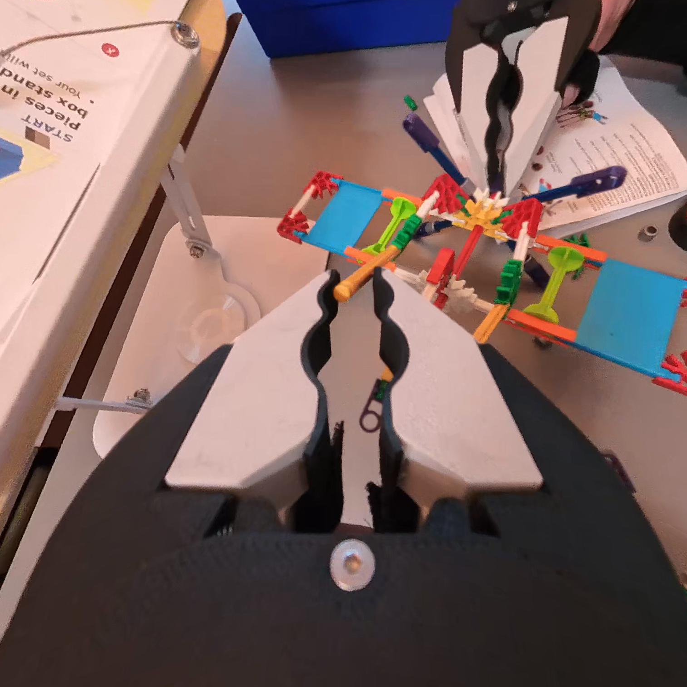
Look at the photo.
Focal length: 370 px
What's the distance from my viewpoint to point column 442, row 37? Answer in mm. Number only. 343
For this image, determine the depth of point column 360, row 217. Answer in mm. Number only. 218
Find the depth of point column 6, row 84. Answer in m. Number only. 0.139
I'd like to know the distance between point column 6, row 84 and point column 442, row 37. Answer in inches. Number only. 14.9
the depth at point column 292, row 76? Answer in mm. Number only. 384
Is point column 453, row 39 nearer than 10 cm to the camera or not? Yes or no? no
